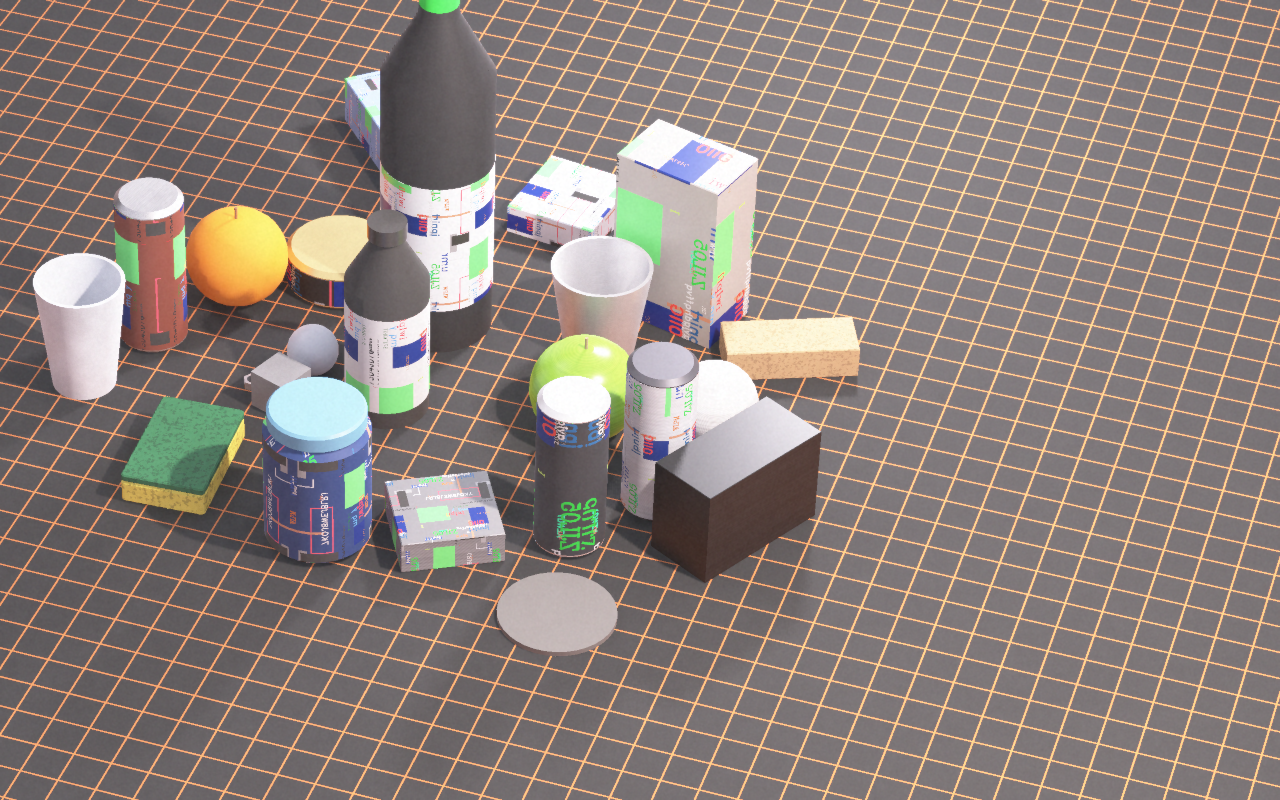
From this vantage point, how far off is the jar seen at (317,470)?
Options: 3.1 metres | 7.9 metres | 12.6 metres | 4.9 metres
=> 3.1 metres
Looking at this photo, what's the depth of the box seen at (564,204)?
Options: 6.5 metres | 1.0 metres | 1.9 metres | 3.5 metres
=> 3.5 metres
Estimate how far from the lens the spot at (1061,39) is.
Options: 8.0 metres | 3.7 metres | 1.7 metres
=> 3.7 metres
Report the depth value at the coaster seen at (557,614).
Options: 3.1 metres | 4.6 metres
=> 3.1 metres
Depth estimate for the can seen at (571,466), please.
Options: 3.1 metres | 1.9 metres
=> 3.1 metres
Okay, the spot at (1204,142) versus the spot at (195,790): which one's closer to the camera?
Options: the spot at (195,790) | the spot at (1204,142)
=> the spot at (195,790)
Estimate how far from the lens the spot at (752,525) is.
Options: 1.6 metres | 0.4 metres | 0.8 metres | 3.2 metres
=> 3.2 metres
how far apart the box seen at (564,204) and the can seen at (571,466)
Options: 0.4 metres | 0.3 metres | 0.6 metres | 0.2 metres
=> 0.4 metres
